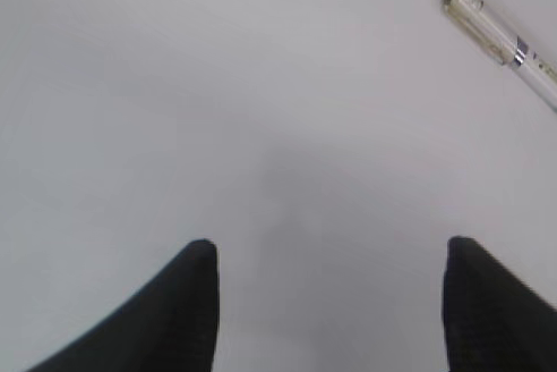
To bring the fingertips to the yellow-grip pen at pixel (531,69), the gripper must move 3.8 inches to the right, 0.1 inches up and 6.4 inches forward.
